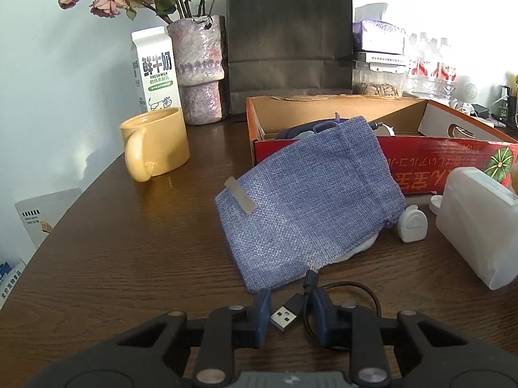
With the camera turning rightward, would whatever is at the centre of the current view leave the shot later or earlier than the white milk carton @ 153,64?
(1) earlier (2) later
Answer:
(2) later
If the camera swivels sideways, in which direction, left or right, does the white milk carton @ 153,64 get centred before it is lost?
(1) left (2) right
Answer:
(1) left
